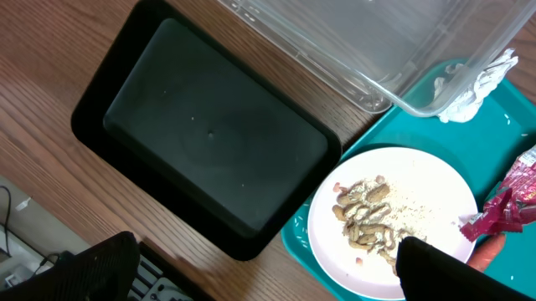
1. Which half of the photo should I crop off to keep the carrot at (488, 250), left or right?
left
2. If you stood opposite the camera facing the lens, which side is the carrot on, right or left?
left
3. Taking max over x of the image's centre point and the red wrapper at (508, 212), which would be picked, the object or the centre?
the object
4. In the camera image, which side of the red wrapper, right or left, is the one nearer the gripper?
left
